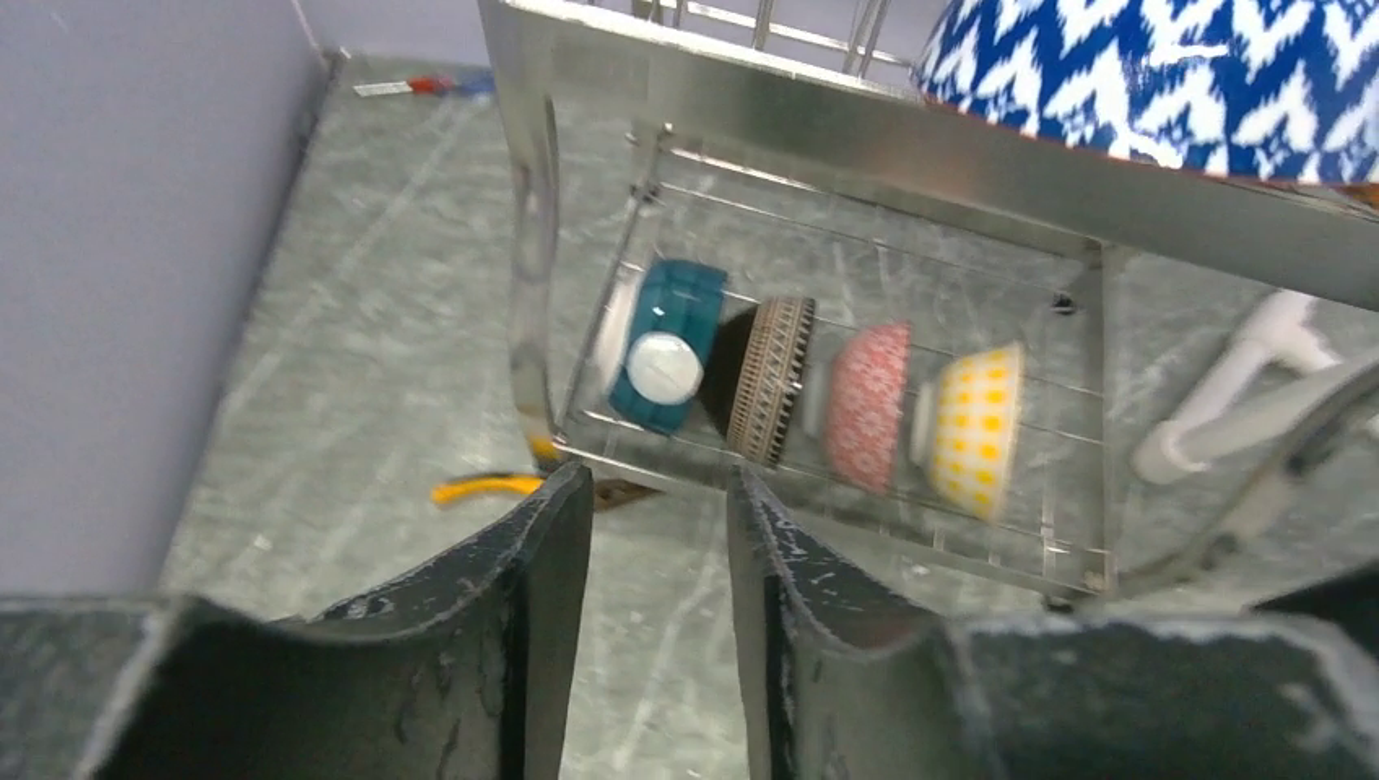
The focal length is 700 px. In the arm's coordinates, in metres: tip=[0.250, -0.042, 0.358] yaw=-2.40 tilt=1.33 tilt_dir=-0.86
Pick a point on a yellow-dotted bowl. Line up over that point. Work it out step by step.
Yellow-dotted bowl: pixel (965, 431)
Where the gripper would land: (608, 645)
Error right in the image ≈ 0.198 m
Error up in the image ≈ 0.110 m
Image right, in the arm's axes = (cos(yaw), sin(yaw)) = (cos(-2.40), sin(-2.40)) = (-0.737, -0.675)
Image up, in the arm's axes = (-sin(yaw), cos(yaw)) = (0.675, -0.737)
Move = error right × image right + error up × image up = 0.198 × (-0.737, -0.675) + 0.110 × (0.675, -0.737) = (-0.072, -0.215) m
Target = tip + move = (0.250, -0.042) + (-0.072, -0.215) = (0.178, -0.257) m
Distance to move = √((-0.072)² + (-0.215)²) = 0.227 m
Lined up to begin with (within 0.02 m)? 0.227 ≥ 0.02, so no
